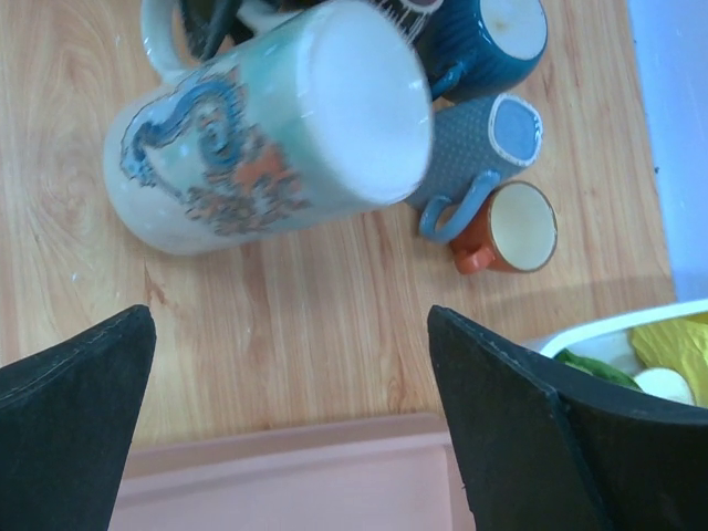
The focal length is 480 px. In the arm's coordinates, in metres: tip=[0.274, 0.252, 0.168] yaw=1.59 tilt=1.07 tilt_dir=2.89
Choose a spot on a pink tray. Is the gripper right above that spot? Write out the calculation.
Pink tray: at (363, 475)
Going straight down, the gripper lands at: (180, 322)
Error right in the image ≈ 0.117 m
Error up in the image ≈ -0.098 m
Image right, in the arm's axes = (cos(yaw), sin(yaw)) = (cos(1.59), sin(1.59)) = (-0.019, 1.000)
Image up, in the arm's axes = (-sin(yaw), cos(yaw)) = (-1.000, -0.019)
Move = error right × image right + error up × image up = 0.117 × (-0.019, 1.000) + (-0.098) × (-1.000, -0.019) = (0.096, 0.119) m
Goal = tip + move = (0.274, 0.252) + (0.096, 0.119) = (0.370, 0.371) m
Distance to move = √(0.096² + 0.119²) = 0.153 m
Lined up (within 0.02 m)? 0.153 ≥ 0.02, so no
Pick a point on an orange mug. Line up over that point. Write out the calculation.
Orange mug: at (506, 242)
Going straight down, the gripper lands at: (180, 322)
Error right in the image ≈ 0.204 m
Error up in the image ≈ 0.052 m
Image right, in the arm's axes = (cos(yaw), sin(yaw)) = (cos(1.59), sin(1.59)) = (-0.019, 1.000)
Image up, in the arm's axes = (-sin(yaw), cos(yaw)) = (-1.000, -0.019)
Move = error right × image right + error up × image up = 0.204 × (-0.019, 1.000) + 0.052 × (-1.000, -0.019) = (-0.056, 0.203) m
Goal = tip + move = (0.274, 0.252) + (-0.056, 0.203) = (0.218, 0.455) m
Distance to move = √((-0.056)² + 0.203²) = 0.211 m
Lined up already (within 0.02 m)? 0.211 ≥ 0.02, so no
